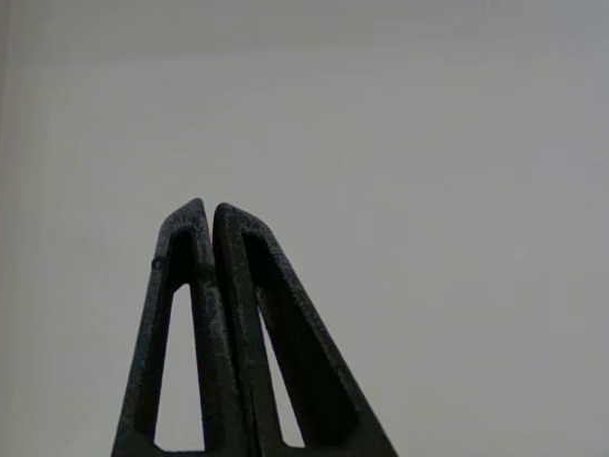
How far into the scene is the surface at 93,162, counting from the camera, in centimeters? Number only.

32.2

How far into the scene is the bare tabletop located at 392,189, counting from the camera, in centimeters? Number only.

33.5

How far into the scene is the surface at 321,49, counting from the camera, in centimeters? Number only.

38.9

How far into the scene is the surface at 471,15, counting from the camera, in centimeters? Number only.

41.9

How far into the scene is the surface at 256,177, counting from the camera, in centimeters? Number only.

32.9

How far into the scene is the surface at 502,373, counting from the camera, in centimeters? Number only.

28.6

